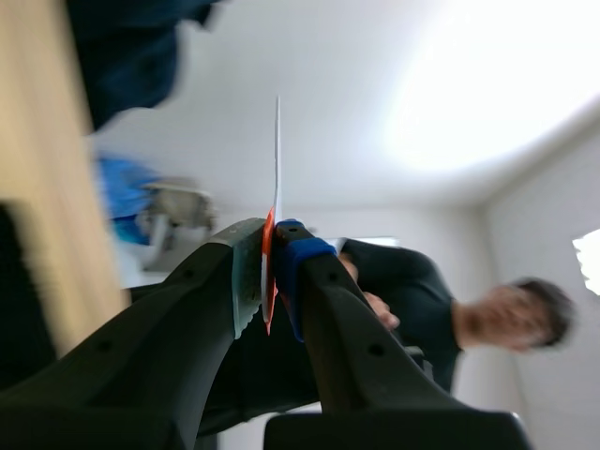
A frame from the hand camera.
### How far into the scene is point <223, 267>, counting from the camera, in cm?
9

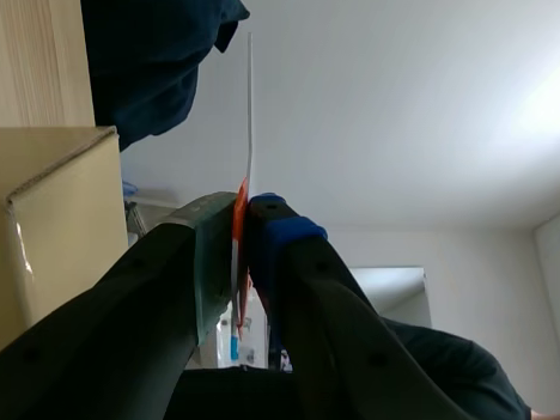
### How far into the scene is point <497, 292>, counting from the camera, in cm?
242

